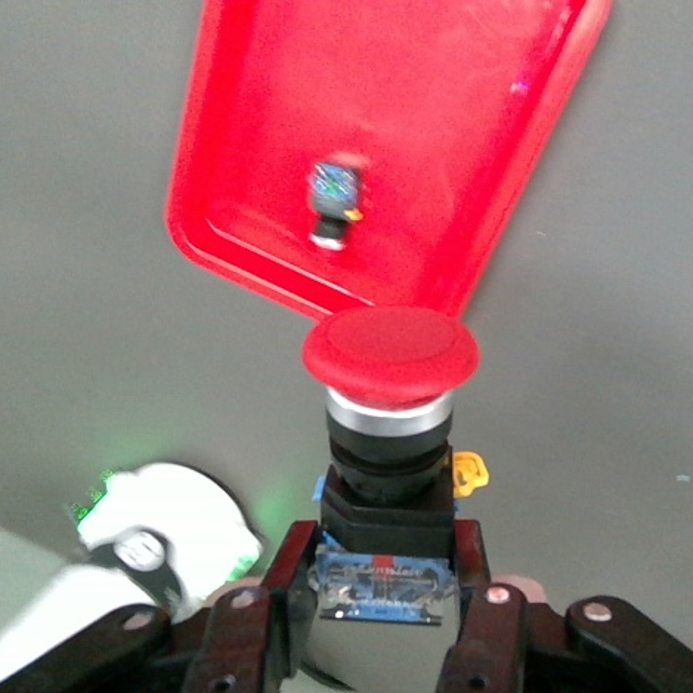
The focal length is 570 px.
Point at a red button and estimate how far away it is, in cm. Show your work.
Position in the image: (383, 355)
Edges: (303, 357), (478, 357)
Span in pixels = 478 - 303 = 175 px
True span: about 3.6 cm
Distance from the camera = focal length * true span / span in pixels = 570 * 3.6 / 175 = 11.7 cm
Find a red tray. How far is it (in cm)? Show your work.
Position in the image: (439, 96)
Edges: (176, 158), (537, 158)
Span in pixels = 537 - 176 = 361 px
True span: about 28.9 cm
Distance from the camera = focal length * true span / span in pixels = 570 * 28.9 / 361 = 45.6 cm
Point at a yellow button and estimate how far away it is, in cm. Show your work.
Position in the image: (469, 469)
Edges: (470, 452), (470, 494)
Span in pixels = 494 - 452 = 42 px
True span: about 1.1 cm
Distance from the camera = focal length * true span / span in pixels = 570 * 1.1 / 42 = 14.9 cm
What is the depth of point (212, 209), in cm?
50.6
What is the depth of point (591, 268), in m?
0.47
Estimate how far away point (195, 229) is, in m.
0.50
